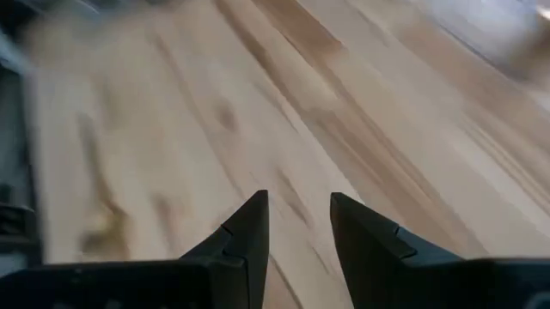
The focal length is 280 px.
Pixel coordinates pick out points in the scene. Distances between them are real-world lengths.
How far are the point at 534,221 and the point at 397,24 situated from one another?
8.72 inches

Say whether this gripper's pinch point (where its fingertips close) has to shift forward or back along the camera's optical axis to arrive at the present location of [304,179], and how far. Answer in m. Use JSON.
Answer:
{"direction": "forward", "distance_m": 0.151}

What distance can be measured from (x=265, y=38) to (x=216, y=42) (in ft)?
0.23

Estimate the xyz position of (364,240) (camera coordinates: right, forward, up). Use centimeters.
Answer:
(2.3, 7.4, -2.3)

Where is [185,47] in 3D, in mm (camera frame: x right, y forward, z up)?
(-131, 378, 146)

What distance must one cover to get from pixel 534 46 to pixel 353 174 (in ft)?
0.66

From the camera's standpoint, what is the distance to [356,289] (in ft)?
0.26

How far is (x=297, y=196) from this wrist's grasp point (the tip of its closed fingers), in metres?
0.15

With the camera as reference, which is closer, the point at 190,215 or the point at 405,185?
the point at 405,185

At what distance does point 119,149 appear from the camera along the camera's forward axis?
33.8cm

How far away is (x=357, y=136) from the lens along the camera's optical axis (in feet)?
0.86

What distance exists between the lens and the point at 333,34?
0.32m

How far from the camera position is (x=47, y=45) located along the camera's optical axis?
47.7cm

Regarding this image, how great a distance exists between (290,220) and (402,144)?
12.1 cm

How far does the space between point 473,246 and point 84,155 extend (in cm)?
42.5

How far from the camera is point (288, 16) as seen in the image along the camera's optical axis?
34.7 cm

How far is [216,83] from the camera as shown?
1.104 feet

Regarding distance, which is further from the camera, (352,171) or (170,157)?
(170,157)

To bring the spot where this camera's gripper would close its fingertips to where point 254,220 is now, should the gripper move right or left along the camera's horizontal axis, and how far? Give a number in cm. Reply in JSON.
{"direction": "left", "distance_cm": 1.8}

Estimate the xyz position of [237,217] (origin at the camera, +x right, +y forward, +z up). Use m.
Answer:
(-0.012, 0.079, -0.018)

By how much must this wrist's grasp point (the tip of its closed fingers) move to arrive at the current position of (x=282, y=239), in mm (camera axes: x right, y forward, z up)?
(-9, 135, -57)

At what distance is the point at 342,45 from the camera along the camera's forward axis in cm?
30.7

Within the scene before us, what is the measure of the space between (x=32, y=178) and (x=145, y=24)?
0.27 meters

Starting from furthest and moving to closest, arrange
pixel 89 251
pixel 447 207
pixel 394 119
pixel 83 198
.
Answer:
1. pixel 83 198
2. pixel 89 251
3. pixel 394 119
4. pixel 447 207

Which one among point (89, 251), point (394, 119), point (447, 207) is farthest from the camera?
point (89, 251)

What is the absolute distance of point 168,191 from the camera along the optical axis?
0.30 metres

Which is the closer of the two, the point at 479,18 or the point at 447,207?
the point at 447,207
